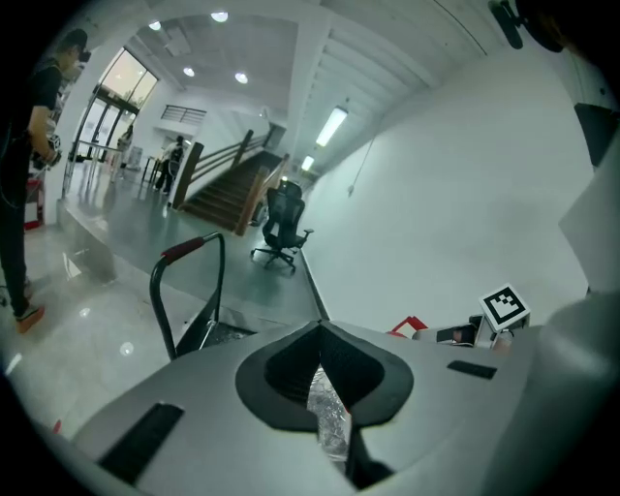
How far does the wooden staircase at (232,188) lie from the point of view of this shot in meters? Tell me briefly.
The depth is 2.98 m.

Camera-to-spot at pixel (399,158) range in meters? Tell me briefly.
1.10 m, roughly.

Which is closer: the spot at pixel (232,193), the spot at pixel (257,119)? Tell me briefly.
The spot at pixel (232,193) is nearer the lens.

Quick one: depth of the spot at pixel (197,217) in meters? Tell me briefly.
2.24 m or so.

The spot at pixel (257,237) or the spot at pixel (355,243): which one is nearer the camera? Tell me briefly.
The spot at pixel (355,243) is in front.

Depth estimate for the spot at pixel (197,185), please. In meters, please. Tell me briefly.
Its depth is about 2.41 m.

